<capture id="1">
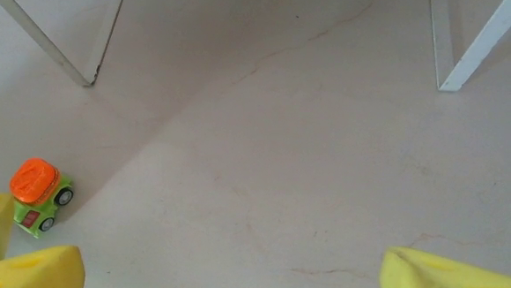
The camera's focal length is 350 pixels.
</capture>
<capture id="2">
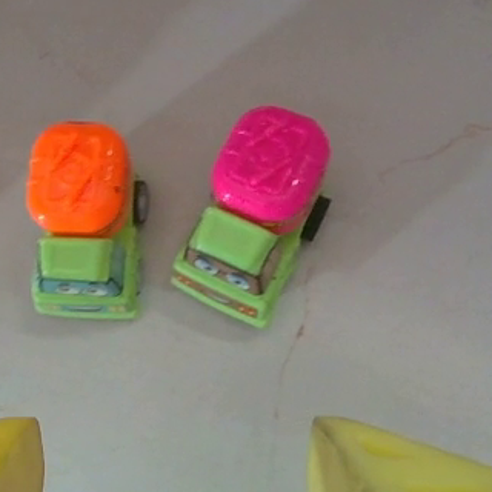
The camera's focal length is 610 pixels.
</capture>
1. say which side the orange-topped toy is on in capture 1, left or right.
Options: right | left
left
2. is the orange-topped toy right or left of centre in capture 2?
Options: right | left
left
